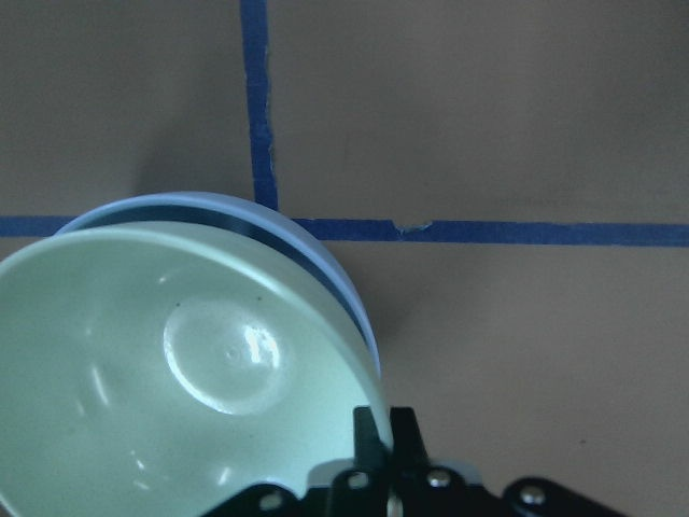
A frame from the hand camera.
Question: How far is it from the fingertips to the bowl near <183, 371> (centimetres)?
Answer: 9.3

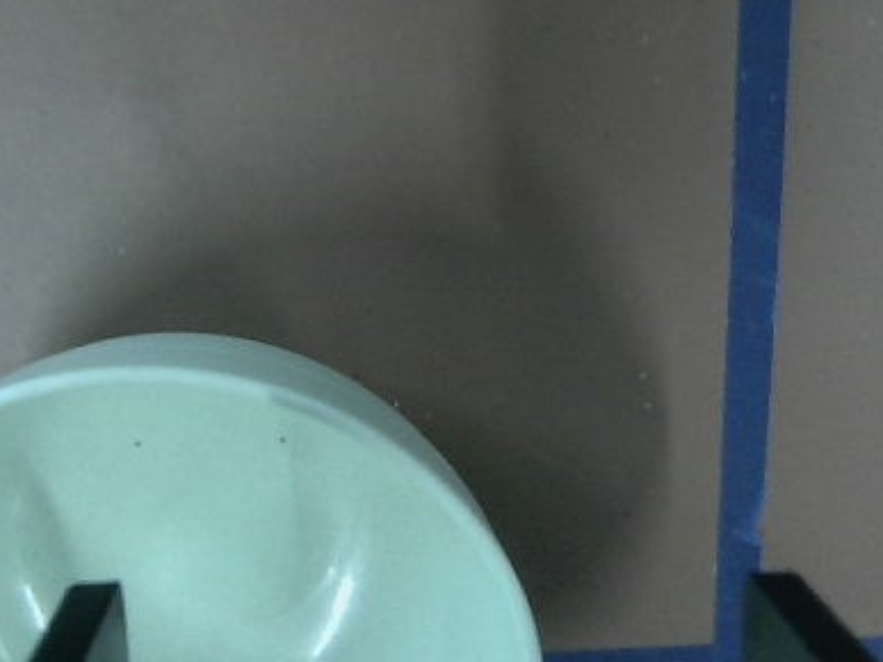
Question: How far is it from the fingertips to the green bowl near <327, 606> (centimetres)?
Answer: 8.4

